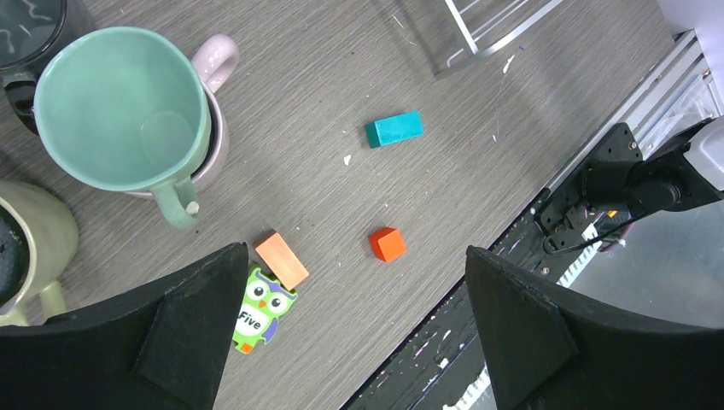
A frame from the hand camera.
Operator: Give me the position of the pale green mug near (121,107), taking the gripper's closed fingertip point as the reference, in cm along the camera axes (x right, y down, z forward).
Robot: [-15.1, -8.2, 8.5]
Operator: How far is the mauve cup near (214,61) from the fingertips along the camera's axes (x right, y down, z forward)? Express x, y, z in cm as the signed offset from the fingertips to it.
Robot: [-9.7, -11.6, 9.9]
